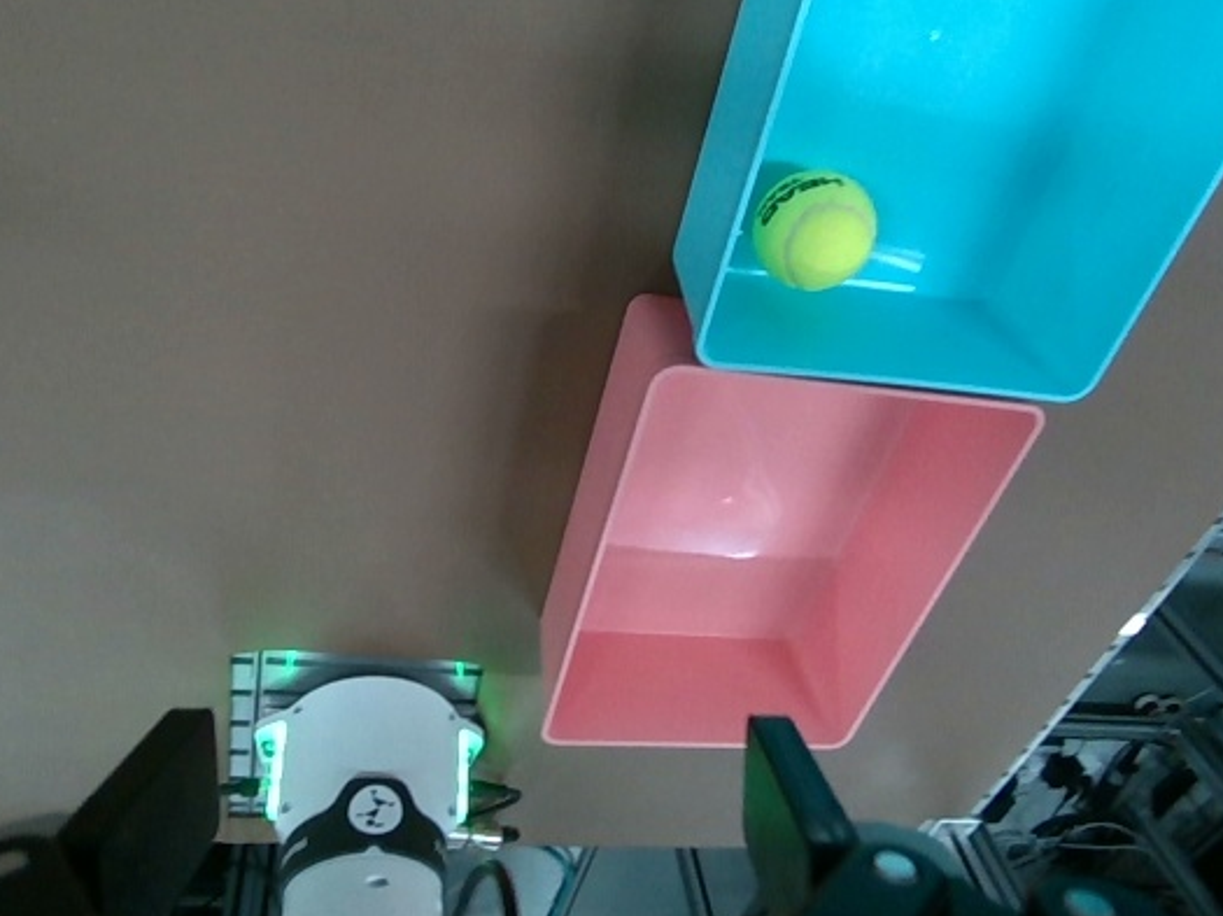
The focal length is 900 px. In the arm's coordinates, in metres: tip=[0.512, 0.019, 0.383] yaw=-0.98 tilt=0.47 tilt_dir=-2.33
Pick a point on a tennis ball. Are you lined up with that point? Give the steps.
Tennis ball: at (814, 217)
Going straight down, the gripper lands at: (438, 133)
Offset right in the picture ~ 0.195 m
Offset up in the picture ~ -0.037 m
Picture right, in the arm's axes = (cos(yaw), sin(yaw)) = (cos(-0.98), sin(-0.98)) = (0.557, -0.830)
Picture up, in the arm's axes = (-sin(yaw), cos(yaw)) = (0.830, 0.557)
Move = offset right * picture right + offset up * picture up = 0.195 * (0.557, -0.830) + (-0.037) * (0.830, 0.557) = (0.078, -0.182) m
New position = tip + move = (0.512, 0.019) + (0.078, -0.182) = (0.590, -0.163) m
Distance to move = sqrt(0.078**2 + (-0.182)**2) = 0.198 m
Lined up (within 0.02 m)? 0.198 >= 0.02, so no
